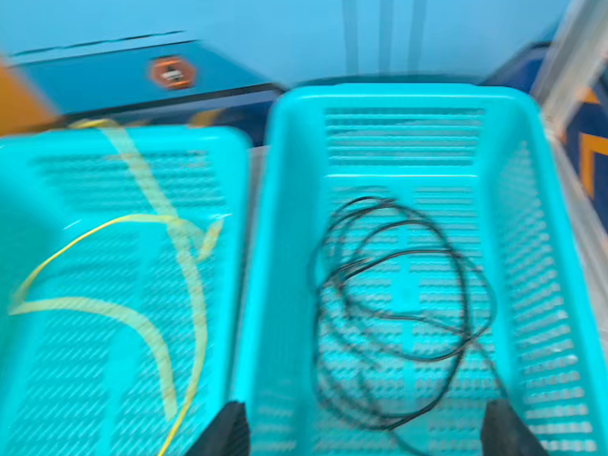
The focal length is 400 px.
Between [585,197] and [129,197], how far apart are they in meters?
0.548

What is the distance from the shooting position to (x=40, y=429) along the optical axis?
0.418m

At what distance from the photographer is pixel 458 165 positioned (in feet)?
1.456

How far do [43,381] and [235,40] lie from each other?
0.358 metres

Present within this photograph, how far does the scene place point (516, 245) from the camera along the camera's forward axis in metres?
0.363

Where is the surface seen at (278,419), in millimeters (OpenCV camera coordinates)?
(-17, 140, 334)

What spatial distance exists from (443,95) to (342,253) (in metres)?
0.189

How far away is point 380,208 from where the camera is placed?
449 millimetres

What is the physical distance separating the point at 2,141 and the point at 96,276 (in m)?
0.148

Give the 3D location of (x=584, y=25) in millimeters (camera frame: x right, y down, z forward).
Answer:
(300, -203, 367)

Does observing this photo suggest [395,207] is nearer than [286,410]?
No

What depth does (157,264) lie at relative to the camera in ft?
1.534

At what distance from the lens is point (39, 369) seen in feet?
1.454

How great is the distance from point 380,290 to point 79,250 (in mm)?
334

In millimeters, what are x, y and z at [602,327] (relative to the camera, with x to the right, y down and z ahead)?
(303, 95, 364)

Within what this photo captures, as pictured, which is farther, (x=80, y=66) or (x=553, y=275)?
(x=80, y=66)

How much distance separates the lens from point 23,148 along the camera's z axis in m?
0.431

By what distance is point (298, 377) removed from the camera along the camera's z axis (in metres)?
0.378

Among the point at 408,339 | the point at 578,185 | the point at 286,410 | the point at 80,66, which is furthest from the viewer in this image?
the point at 578,185

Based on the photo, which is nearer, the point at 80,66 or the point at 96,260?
the point at 80,66

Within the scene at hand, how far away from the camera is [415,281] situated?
1.345ft

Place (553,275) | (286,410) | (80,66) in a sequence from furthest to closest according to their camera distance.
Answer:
(80,66) > (286,410) > (553,275)

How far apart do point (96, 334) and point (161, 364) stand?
78mm
